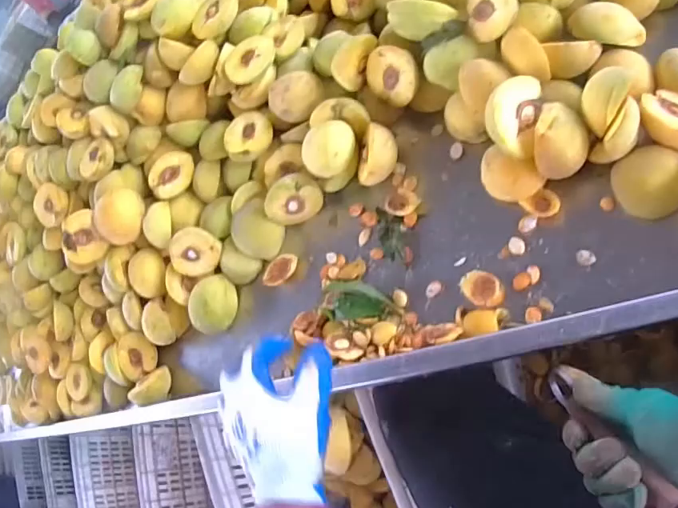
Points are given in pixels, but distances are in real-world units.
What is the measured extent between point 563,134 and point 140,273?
0.57 meters

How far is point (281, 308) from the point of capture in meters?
0.59

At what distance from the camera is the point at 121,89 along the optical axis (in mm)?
619

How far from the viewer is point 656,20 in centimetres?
43.7

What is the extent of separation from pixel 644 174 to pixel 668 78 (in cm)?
12.0

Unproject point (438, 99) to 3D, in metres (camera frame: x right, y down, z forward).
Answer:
(0.100, -0.169, 0.509)

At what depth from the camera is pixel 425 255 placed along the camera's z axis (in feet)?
1.62

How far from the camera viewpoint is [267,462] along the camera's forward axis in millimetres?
316

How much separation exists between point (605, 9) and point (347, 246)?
0.38 m

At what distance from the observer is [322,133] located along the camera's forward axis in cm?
52.6

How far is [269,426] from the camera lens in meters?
0.32

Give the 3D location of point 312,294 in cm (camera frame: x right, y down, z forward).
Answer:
(-3.1, 4.6, 56.6)

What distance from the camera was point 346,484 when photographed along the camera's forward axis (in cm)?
77.6

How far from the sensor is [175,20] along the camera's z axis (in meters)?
0.61

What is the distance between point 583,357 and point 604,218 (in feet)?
0.80

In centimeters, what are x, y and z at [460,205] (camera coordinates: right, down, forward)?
(12.1, -5.0, 48.7)
